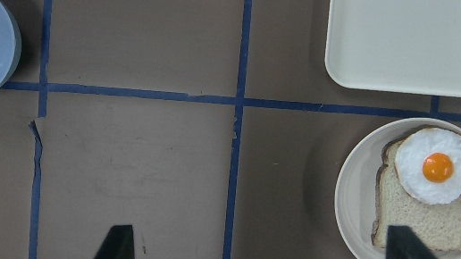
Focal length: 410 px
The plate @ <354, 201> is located 0.38 metres from the end effector's fingertips.
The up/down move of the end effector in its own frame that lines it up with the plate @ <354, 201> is 0.12 metres down.
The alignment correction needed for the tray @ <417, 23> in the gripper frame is 0.22 metres right and 0.10 metres up.
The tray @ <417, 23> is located 0.43 metres from the end effector's fingertips.
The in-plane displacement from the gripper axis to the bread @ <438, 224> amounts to 0.24 metres right and 0.14 metres down.
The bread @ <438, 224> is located 0.42 metres from the end effector's fingertips.
